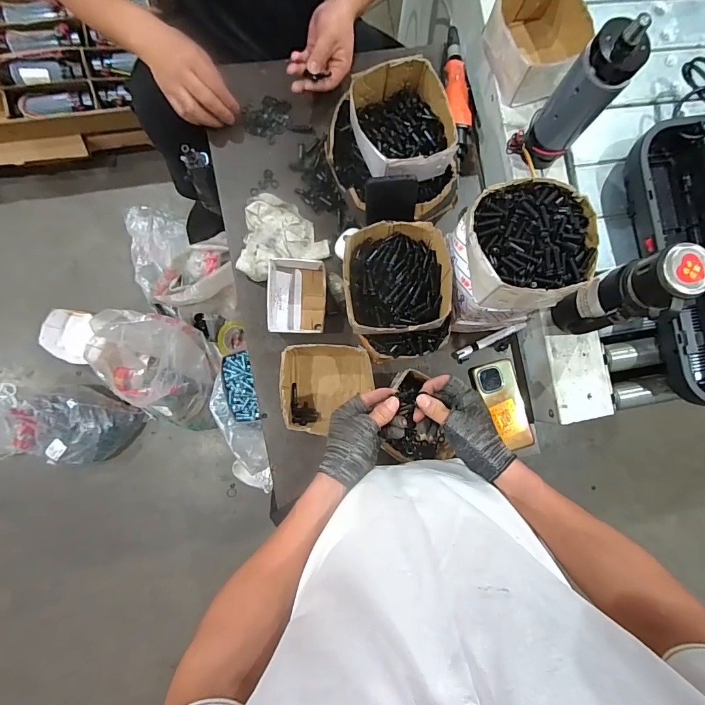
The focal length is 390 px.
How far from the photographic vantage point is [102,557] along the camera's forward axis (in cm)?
131.2

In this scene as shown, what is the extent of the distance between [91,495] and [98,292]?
2.305ft

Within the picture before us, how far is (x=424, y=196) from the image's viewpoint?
68.0 cm

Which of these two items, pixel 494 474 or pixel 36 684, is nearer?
pixel 494 474

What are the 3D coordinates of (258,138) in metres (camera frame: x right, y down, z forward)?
(-0.164, -0.384, 0.749)

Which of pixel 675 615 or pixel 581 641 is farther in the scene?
pixel 675 615

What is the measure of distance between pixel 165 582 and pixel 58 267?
111.6 centimetres

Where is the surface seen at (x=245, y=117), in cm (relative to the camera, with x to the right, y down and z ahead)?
(-18.4, -41.8, 74.5)

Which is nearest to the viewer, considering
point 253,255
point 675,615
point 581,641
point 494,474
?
point 581,641

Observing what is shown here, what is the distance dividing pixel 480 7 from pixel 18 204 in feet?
4.669

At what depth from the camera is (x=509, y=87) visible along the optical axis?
0.657 m

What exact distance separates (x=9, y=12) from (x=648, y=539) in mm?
2640

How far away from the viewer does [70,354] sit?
1350 millimetres

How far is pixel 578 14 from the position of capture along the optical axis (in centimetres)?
63.0

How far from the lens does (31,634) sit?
4.147ft

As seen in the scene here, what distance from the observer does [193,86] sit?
0.676 meters

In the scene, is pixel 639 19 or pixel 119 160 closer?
pixel 639 19

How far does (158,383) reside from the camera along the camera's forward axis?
1083 millimetres

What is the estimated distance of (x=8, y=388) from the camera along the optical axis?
1124 mm

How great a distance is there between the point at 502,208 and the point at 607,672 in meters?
0.451

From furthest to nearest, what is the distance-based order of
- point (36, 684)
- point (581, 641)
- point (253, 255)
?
1. point (36, 684)
2. point (253, 255)
3. point (581, 641)

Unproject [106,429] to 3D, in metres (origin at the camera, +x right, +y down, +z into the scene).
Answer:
(-0.719, 0.237, 1.214)

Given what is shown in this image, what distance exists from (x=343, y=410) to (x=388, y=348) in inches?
5.89
